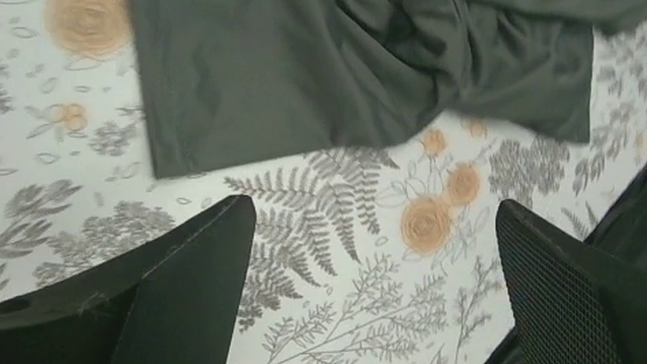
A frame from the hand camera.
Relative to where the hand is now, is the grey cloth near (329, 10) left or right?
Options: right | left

left

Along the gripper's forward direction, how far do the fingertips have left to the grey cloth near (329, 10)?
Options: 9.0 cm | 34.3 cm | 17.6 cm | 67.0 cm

17.6 cm

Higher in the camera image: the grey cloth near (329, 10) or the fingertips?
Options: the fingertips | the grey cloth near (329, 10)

the grey cloth near (329, 10)

